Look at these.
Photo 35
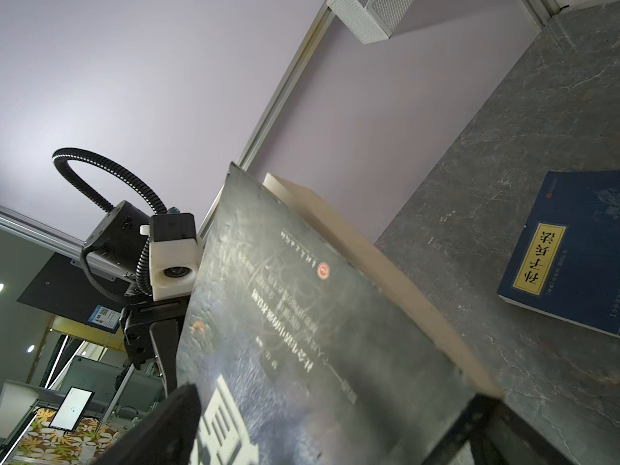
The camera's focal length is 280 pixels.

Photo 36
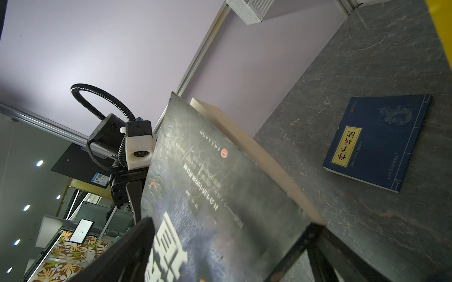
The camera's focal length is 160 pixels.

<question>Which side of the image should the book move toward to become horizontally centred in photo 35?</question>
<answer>left</answer>
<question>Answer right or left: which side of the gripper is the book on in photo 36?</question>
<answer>right</answer>
